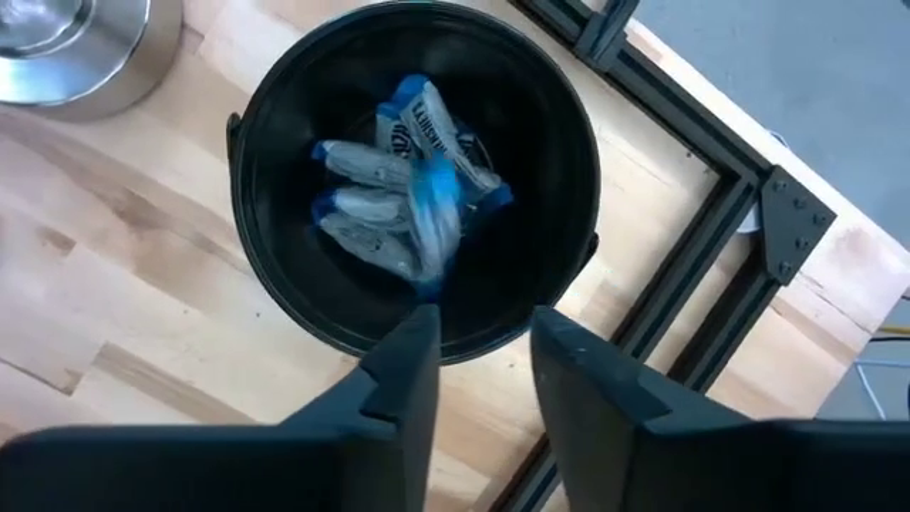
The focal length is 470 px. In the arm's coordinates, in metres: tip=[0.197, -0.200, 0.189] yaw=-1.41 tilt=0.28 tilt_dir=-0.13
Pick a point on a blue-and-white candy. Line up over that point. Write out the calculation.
Blue-and-white candy: at (427, 215)
Spot straight below the gripper: (450, 261)
Gap right in the image: about -0.013 m
Gap up in the image: about 0.026 m
Image right, in the arm's axes = (cos(yaw), sin(yaw)) = (cos(-1.41), sin(-1.41)) = (0.160, -0.987)
Image up, in the arm's axes = (-sin(yaw), cos(yaw)) = (0.987, 0.160)
Move = gap right * image right + gap up * image up = -0.013 * (0.160, -0.987) + 0.026 * (0.987, 0.160) = (0.024, 0.017) m
New position = tip + move = (0.197, -0.200) + (0.024, 0.017) = (0.221, -0.183) m
Distance to move = sqrt(0.024^2 + 0.017^2) = 0.029 m
Lined up to begin with (within 0.02 m)? 0.029 >= 0.02, so no
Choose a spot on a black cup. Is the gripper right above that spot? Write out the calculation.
Black cup: at (414, 185)
Spot straight below the gripper: (450, 261)
Gap right in the image: about -0.020 m
Gap up in the image: about 0.042 m
Image right, in the arm's axes = (cos(yaw), sin(yaw)) = (cos(-1.41), sin(-1.41)) = (0.160, -0.987)
Image up, in the arm's axes = (-sin(yaw), cos(yaw)) = (0.987, 0.160)
Move = gap right * image right + gap up * image up = -0.020 * (0.160, -0.987) + 0.042 * (0.987, 0.160) = (0.038, 0.026) m
New position = tip + move = (0.197, -0.200) + (0.038, 0.026) = (0.235, -0.174) m
Distance to move = sqrt(0.038^2 + 0.026^2) = 0.046 m
Lined up (within 0.02 m)? 0.046 >= 0.02, so no
